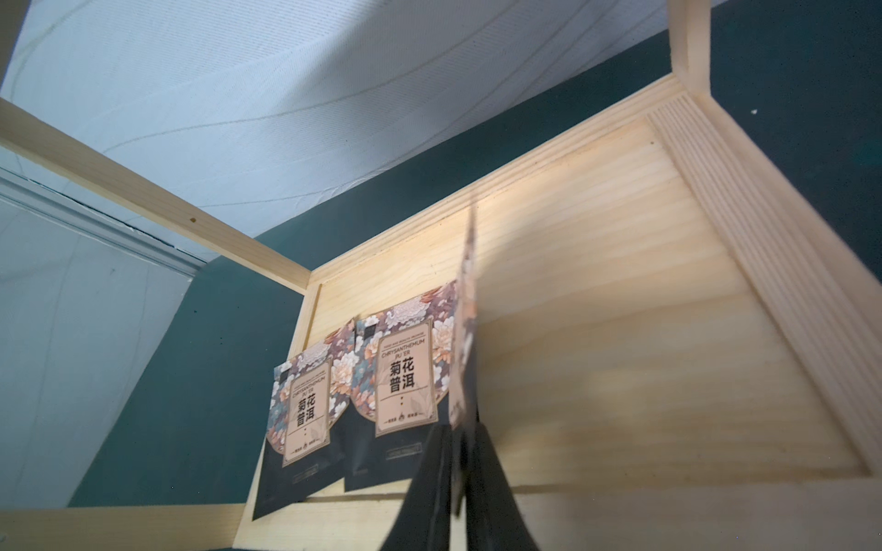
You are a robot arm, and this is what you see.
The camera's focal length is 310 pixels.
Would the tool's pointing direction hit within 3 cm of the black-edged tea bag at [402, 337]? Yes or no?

No

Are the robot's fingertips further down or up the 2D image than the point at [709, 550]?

Up

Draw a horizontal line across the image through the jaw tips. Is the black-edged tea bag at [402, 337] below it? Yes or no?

No

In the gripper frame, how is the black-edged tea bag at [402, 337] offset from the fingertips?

Left 3.0 cm / down 2.9 cm / forward 8.5 cm

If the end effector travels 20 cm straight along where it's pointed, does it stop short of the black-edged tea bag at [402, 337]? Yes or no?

No

